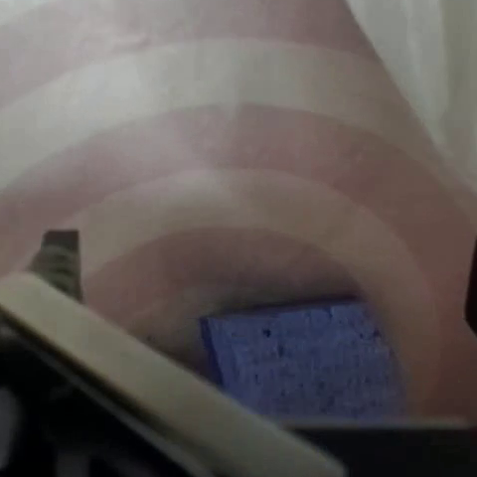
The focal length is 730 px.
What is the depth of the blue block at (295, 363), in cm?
24.1
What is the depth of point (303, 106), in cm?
23.1
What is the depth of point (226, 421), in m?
0.085
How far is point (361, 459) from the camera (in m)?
0.088
